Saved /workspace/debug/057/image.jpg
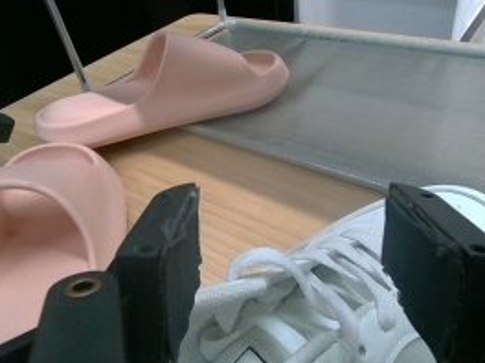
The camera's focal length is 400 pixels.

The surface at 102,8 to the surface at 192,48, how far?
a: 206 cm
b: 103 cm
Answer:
b
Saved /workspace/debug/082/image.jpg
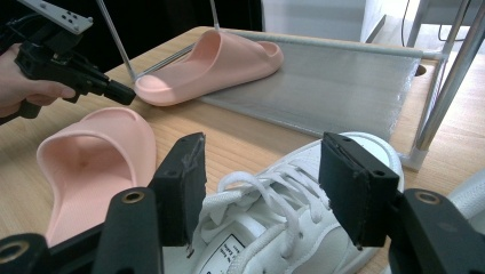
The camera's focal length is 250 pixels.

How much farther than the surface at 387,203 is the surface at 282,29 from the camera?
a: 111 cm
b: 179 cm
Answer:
b
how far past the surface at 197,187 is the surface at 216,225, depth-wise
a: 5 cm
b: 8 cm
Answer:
b
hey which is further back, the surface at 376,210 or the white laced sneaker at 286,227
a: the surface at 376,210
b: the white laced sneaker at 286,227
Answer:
b
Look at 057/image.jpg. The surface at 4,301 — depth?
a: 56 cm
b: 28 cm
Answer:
b
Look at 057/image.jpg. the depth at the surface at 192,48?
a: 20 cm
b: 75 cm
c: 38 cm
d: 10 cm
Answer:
c
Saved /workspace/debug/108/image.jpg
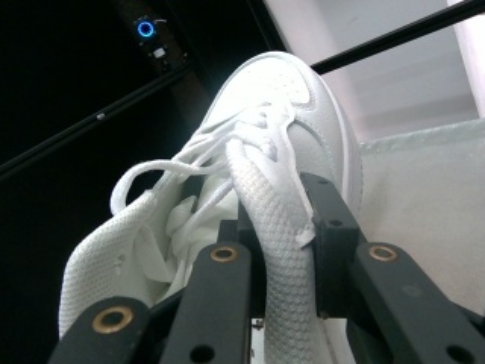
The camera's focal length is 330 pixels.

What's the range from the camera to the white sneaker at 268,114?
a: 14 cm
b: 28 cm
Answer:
a
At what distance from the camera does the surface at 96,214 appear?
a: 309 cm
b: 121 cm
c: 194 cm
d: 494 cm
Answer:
b
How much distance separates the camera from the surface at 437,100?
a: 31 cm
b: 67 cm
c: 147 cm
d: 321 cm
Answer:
c
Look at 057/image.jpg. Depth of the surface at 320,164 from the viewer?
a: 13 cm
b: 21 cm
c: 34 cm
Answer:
c
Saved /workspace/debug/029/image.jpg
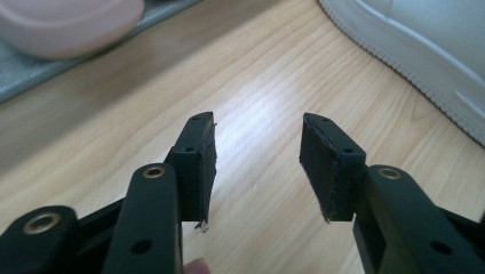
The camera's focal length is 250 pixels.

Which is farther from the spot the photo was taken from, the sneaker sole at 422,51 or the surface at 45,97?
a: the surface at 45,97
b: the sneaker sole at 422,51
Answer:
b
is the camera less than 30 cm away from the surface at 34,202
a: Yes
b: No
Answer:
a
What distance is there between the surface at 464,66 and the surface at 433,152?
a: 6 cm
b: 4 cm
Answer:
a
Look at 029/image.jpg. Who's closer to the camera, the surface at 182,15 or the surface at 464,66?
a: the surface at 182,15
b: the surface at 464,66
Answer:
b
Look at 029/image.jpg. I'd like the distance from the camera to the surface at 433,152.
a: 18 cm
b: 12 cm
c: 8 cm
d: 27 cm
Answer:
a
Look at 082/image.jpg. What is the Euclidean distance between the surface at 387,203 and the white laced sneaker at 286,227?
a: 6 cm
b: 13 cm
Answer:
a
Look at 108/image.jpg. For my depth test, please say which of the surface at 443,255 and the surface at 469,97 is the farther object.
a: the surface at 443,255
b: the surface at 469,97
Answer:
b
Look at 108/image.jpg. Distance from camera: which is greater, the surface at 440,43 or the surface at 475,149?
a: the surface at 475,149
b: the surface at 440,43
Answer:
b
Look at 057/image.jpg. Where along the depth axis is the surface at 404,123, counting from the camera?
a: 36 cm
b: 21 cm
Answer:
a
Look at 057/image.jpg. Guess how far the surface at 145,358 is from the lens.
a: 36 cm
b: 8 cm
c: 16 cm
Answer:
b
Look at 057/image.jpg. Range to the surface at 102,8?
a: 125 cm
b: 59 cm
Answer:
a
